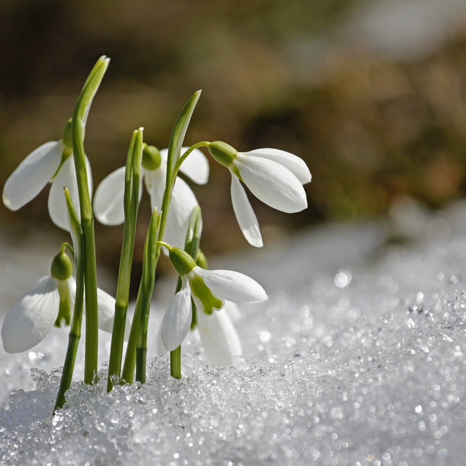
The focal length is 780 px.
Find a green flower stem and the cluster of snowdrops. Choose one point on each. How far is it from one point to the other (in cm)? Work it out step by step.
Green flower stem: pixel (87, 214), depth: about 22.0 cm
Cluster of snowdrops: pixel (163, 235), depth: about 23.7 cm
Difference across the image: about 2.1 cm
Depth difference = 23.7 - 22.0 = 1.7 cm
Straight-line distance = sqrt(difference across the image^2 + depth difference^2) = sqrt(2.1^2 + 1.7^2) = 2.7 cm
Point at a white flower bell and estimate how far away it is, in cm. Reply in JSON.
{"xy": [156, 191], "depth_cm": 23.4}
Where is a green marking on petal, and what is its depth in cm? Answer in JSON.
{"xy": [204, 294], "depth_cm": 20.9}
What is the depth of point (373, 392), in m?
0.214
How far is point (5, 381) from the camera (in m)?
0.269
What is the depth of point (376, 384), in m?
0.218
